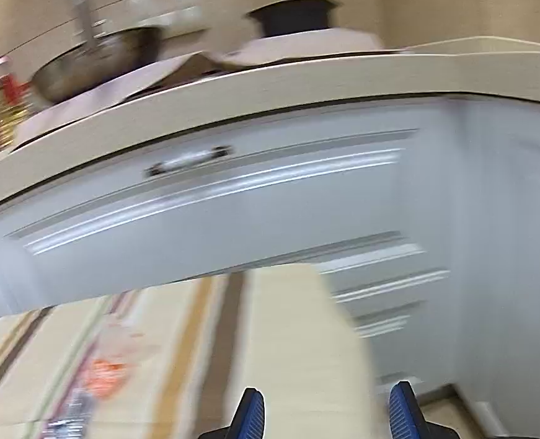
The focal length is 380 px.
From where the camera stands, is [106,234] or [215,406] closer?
[215,406]

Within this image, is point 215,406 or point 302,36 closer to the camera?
point 215,406

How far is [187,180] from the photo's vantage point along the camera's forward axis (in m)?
0.548

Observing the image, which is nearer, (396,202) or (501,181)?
(501,181)

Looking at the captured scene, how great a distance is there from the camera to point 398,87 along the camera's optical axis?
1.682ft

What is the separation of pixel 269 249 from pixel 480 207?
0.353 meters

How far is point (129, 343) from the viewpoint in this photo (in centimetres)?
33.7

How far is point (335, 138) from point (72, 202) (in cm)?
40.5

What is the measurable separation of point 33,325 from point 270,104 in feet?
1.422

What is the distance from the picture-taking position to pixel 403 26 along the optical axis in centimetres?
88.8

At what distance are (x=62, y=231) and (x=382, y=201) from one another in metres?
0.513

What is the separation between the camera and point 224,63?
54.2cm

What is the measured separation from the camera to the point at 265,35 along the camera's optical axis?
2.477ft

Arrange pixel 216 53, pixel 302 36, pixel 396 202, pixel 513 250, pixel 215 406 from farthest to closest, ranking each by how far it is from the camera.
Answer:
1. pixel 302 36
2. pixel 396 202
3. pixel 216 53
4. pixel 513 250
5. pixel 215 406

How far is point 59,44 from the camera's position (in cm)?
91.8

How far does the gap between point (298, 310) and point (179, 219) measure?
0.961 feet

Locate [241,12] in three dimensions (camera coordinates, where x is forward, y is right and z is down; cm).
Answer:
(98.4, -10.0, -60.2)

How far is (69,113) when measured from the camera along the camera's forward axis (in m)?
0.628

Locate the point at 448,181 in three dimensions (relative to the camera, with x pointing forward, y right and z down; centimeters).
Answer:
(59.0, 29.4, -7.4)

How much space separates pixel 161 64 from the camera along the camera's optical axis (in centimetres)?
58.6

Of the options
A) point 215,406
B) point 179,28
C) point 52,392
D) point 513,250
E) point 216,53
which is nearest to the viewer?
point 215,406

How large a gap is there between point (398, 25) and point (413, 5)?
0.344 feet

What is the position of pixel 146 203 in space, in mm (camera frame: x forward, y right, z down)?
(551, -184, -29)
